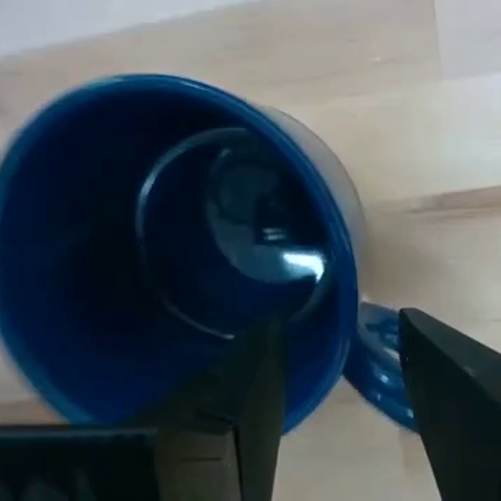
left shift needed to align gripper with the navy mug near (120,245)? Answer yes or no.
Yes
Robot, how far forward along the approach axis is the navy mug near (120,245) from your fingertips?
Roughly 7.4 cm
